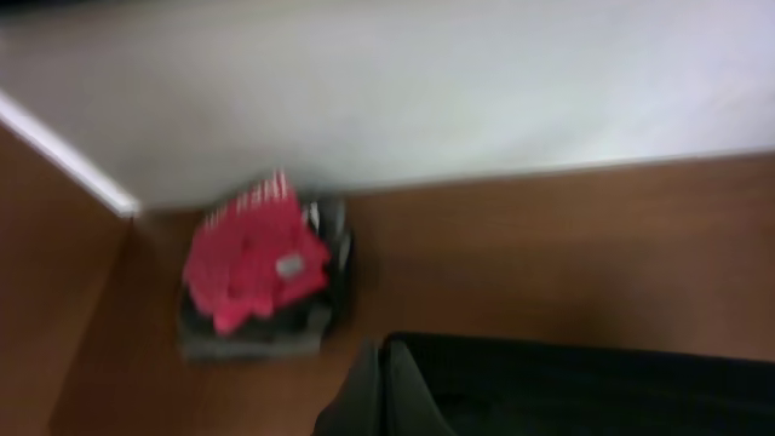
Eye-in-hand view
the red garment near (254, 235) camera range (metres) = 0.58
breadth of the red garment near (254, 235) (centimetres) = 19
